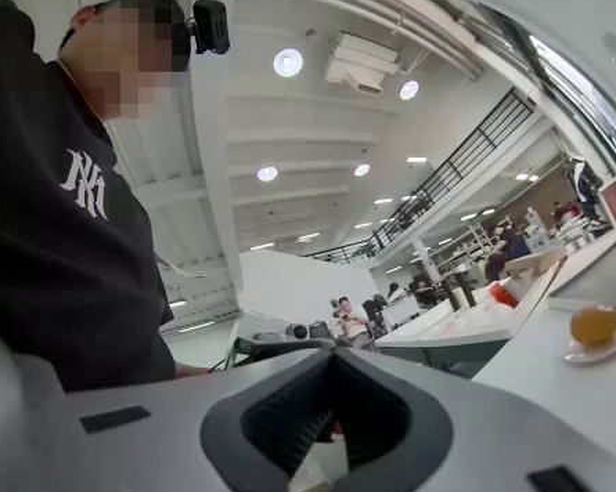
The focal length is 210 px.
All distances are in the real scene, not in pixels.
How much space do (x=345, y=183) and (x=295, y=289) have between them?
437.3 centimetres

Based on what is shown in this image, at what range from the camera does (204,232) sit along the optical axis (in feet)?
9.480

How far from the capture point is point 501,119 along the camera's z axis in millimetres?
3497

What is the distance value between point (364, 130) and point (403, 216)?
128.01 inches

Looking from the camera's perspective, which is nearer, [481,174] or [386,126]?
[481,174]

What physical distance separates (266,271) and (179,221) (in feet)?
10.227

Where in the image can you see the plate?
(595,353)

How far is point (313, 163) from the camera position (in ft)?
20.042

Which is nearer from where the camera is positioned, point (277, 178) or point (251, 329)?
point (251, 329)

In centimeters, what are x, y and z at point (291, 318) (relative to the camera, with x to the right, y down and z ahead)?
(-42.4, 177.8, 496.1)

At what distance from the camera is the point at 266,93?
13.274 ft

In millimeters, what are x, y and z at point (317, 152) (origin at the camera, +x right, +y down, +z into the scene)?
(256, -2817, 5948)

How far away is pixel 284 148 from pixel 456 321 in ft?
18.849

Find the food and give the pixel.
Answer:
[595, 324]

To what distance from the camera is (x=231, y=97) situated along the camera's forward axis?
3.849m

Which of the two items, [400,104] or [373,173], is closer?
[400,104]

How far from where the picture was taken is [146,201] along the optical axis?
1813mm

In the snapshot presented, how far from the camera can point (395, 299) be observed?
166.09 inches

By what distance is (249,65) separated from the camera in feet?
11.197
